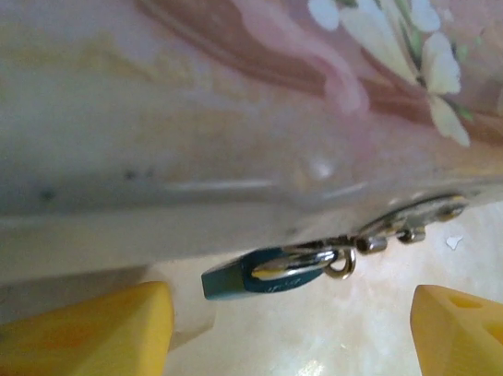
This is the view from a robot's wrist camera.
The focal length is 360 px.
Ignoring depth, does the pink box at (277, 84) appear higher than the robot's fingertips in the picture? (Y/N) Y
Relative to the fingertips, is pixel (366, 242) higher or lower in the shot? higher
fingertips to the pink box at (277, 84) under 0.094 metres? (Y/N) Y
